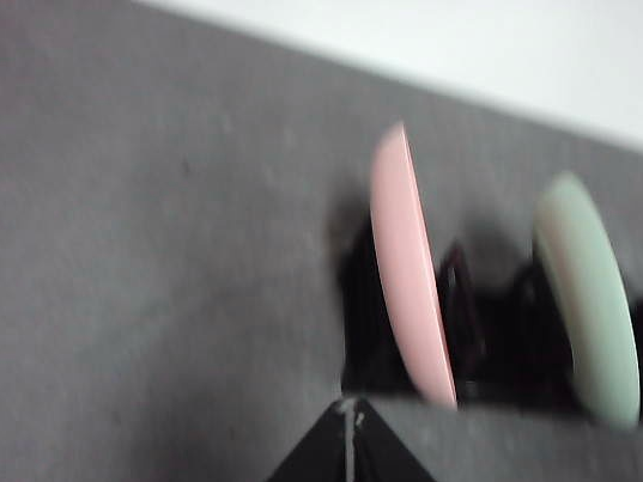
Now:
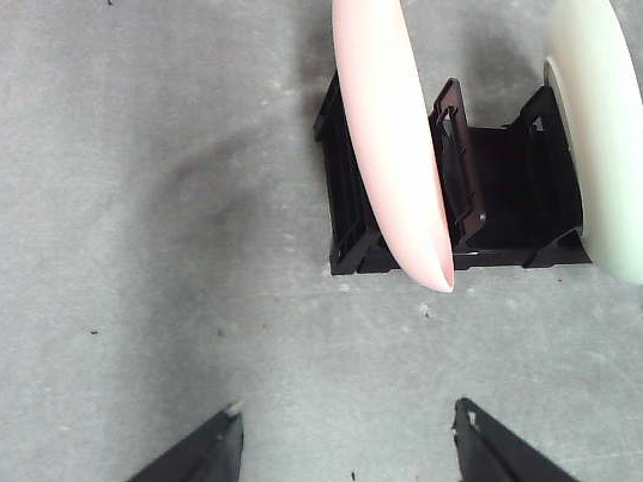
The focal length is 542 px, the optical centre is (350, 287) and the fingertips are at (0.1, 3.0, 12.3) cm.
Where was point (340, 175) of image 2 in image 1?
[358, 311]
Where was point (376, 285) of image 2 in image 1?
[382, 405]
